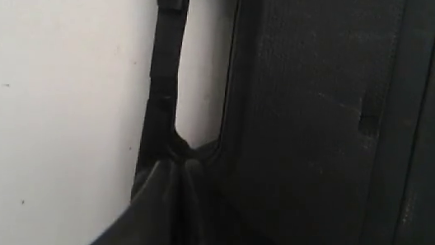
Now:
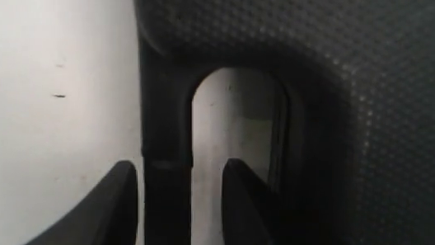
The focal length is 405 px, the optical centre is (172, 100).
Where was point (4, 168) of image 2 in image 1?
[72, 34]
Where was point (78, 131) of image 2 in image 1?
[121, 13]
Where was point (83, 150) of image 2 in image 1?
[122, 27]
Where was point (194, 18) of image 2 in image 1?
out of view
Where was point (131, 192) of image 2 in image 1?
on the gripper
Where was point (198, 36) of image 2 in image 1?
out of view
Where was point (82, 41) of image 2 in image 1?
out of view
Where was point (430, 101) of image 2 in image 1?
out of view
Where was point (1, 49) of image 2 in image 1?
out of view
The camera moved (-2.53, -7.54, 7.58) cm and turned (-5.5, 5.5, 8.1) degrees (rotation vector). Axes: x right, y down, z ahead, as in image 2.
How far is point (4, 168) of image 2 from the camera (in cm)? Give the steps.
In image 1: (72, 34)
Lens distortion: small
Without the rotation = (72, 34) rotated by (5.5, -5.5, -8.1) degrees = (16, 9)
Parallax in y = 9 - 168 = -159 px
Pixels from centre = 9 - 100 = -91 px
Depth = (focal length · move down - pixels from centre · move ahead) / parallax = (405 · (-7.54) - (-91) · 7.58) / (-159) = (-3053.7 - (-689.78)) / (-159) = -2363.92 / (-159) = 14.9 cm
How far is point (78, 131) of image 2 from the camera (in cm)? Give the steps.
In image 1: (121, 13)
Lens distortion: small
Without the rotation = (121, 13) rotated by (5.5, -5.5, -8.1) degrees = (64, -19)
Parallax in y = -19 - 131 = -150 px
Pixels from centre = -19 - 100 = -119 px
Depth = (focal length · move down - pixels from centre · move ahead) / parallax = (405 · (-7.54) - (-119) · 7.58) / (-150) = (-3053.7 - (-902.02)) / (-150) = -2151.68 / (-150) = 14.3 cm
